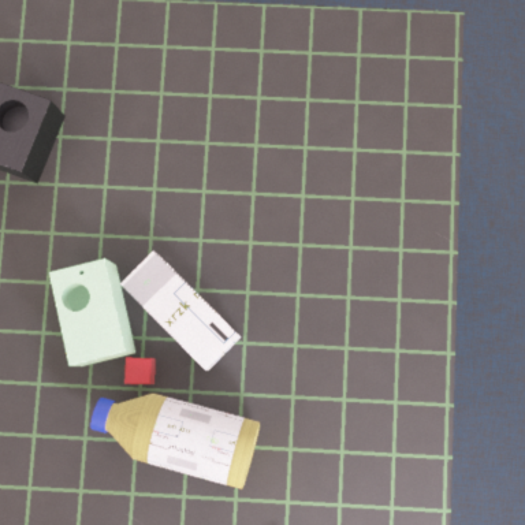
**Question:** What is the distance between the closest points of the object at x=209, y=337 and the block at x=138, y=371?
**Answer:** 2.9 cm

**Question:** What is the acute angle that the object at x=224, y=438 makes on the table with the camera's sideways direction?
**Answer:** 15 degrees

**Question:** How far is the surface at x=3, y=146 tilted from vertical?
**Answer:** 90 degrees

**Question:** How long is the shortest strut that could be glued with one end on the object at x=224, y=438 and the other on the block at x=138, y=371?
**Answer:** 1.0 cm

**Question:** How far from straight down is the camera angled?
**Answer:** 8 degrees

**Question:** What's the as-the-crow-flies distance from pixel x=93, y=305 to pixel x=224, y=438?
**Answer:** 17.3 cm

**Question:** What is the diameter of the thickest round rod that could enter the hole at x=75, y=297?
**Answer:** 2.7 cm

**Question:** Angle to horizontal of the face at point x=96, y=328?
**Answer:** 0 degrees

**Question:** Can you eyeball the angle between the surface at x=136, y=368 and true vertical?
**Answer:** 90 degrees

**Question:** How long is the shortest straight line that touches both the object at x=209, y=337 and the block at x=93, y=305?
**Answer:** 0.6 cm

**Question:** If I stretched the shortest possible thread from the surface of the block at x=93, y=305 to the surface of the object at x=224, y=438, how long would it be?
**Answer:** 3.5 cm

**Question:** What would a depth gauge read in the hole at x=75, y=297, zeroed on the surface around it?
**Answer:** 2.2 cm

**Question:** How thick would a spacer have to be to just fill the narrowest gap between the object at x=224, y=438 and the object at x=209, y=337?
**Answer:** 3.4 cm

